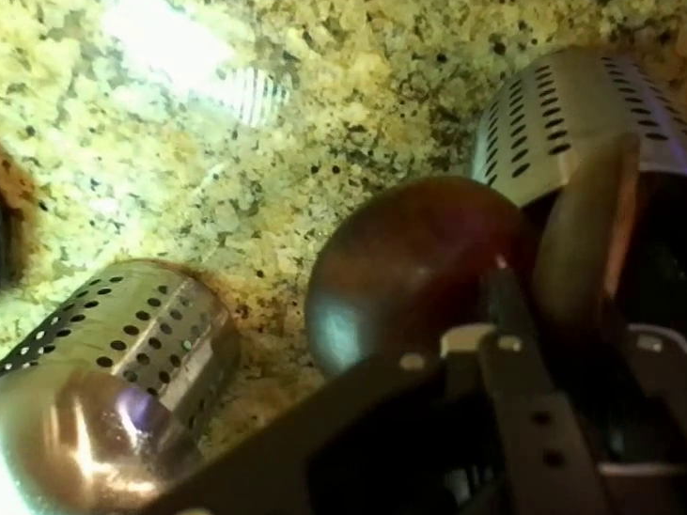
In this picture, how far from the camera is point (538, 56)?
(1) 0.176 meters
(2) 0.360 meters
(2) 0.360 meters

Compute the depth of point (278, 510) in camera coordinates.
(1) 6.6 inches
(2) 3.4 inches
(2) 3.4 inches

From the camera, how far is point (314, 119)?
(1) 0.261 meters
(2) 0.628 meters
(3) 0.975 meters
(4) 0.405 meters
(4) 0.405 meters

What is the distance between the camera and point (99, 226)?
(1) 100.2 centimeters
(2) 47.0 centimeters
(2) 47.0 centimeters

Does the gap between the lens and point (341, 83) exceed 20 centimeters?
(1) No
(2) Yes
(2) Yes

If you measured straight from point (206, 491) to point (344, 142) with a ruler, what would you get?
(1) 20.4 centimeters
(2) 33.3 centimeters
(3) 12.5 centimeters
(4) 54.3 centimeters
(2) 33.3 centimeters

